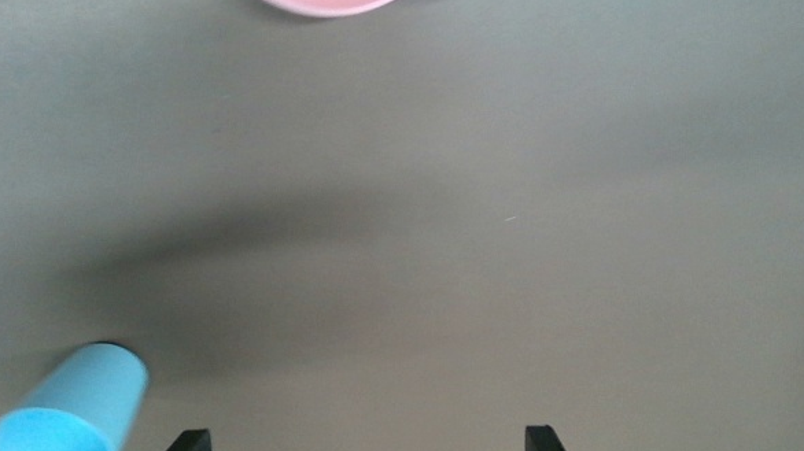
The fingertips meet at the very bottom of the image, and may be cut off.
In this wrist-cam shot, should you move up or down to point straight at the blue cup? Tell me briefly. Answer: Down from the camera's view.
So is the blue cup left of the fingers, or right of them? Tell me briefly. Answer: It's left for the blue cup.
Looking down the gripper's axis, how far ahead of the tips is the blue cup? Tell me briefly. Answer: 20.3 centimeters.
